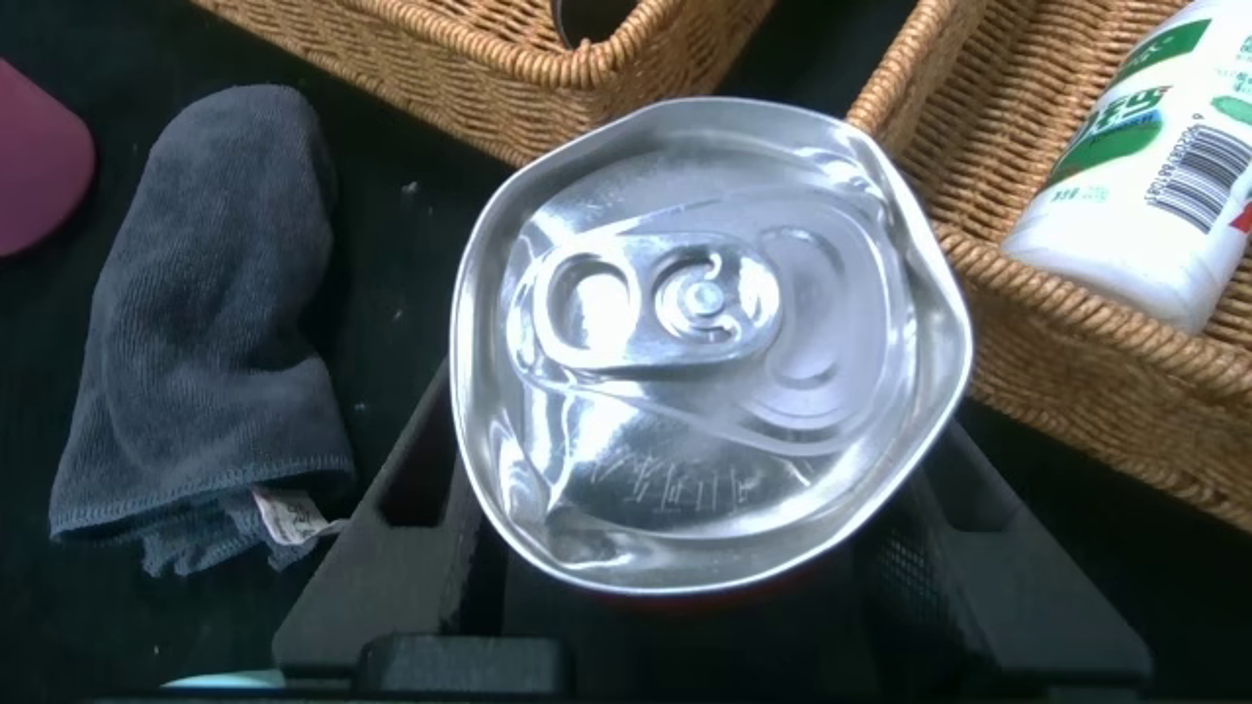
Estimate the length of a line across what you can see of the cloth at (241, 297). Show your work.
Physical size ≈ 18.1 cm
Edges: (183, 574), (285, 88)
Size in pixels = √((285 - 183)² + (574 - 88)²) = 497 px
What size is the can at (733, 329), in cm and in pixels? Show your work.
Physical size ≈ 7.3 cm
Edges: (464, 455), (932, 237)
Size in pixels = √((932 - 464)² + (455 - 237)²) = 516 px
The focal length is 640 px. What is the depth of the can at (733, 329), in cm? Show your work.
Distance = focal length · physical size / size in pixels = 640 · 7.3 / 516 = 9.1 cm
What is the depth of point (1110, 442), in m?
0.177
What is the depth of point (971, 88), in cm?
22.9
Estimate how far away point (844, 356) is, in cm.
8.8
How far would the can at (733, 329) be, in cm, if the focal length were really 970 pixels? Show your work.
Distance = focal length · physical size / size in pixels = 970 · 7.3 / 516 = 13.7 cm
